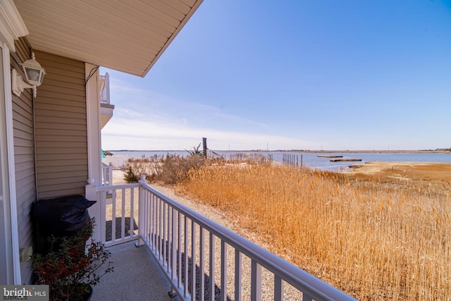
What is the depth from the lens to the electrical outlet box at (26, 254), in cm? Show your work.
Opposite edges: (26, 246), (26, 262)
Physical size across the line of sight ~ 12.8 cm
Size in pixels = 262 - 246 = 16 px
Focal length ~ 180 px
Depth = focal length * physical size / size in pixels = 180 * 12.8 / 16 = 144.0 cm
